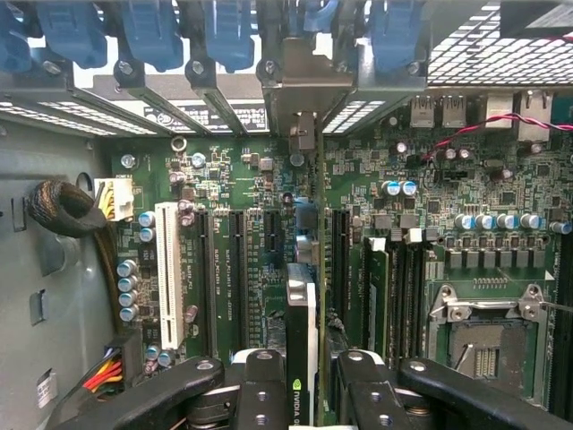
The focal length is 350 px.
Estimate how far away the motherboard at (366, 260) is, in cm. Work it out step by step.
True span ≈ 27.4 cm
Edges: (118, 249), (558, 269)
Span in pixels = √((558 − 118)² + (269 − 249)²) = 440 px
Depth = focal length × true span ÷ span in pixels = 350 × 27.4 ÷ 440 = 21.8 cm
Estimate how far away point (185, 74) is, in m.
0.099
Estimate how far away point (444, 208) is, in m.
0.214
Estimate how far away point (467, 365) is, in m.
0.223
